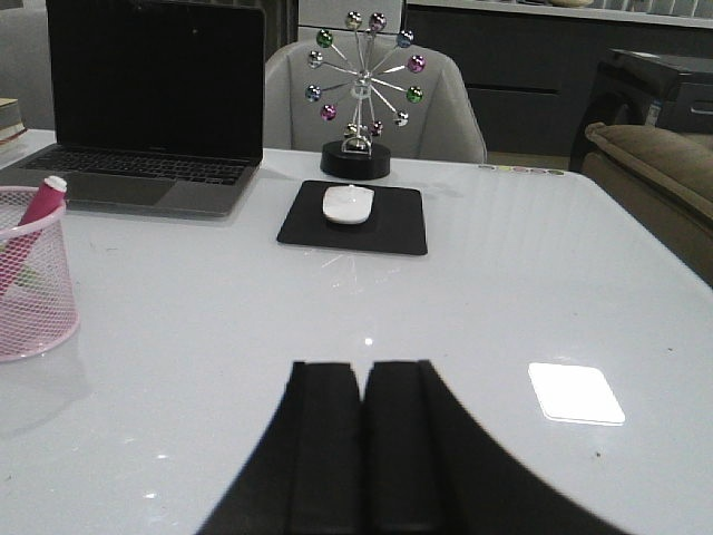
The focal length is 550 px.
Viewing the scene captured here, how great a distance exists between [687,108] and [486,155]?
3.428 ft

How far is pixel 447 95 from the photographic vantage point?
972 millimetres

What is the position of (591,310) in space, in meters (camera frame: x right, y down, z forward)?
(0.218, 0.051, 0.505)

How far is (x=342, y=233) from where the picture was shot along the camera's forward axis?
0.610 meters

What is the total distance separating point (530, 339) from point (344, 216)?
0.251 meters

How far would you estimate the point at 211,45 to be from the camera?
75.9 centimetres

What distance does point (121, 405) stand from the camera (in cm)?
35.6

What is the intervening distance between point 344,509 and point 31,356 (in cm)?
39.2

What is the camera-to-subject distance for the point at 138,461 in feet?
1.039

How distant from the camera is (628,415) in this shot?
1.256 feet

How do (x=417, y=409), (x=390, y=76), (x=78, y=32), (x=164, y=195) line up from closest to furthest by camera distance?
(x=417, y=409) → (x=164, y=195) → (x=78, y=32) → (x=390, y=76)

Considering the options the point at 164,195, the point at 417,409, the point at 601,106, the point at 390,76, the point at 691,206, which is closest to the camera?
the point at 417,409

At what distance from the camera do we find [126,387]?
0.371 m

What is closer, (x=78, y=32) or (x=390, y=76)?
(x=78, y=32)

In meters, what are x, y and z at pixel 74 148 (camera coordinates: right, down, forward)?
(-0.396, -0.150, 0.786)

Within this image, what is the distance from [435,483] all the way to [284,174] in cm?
72.8

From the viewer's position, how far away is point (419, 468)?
0.083m

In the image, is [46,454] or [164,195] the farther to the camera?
[164,195]

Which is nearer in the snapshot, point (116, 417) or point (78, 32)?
point (116, 417)

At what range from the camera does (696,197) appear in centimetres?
115.8

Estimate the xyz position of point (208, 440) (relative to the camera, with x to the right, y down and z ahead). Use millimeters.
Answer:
(-87, 113, 334)

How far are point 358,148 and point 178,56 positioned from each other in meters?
0.278

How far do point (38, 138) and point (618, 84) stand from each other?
1.841 meters
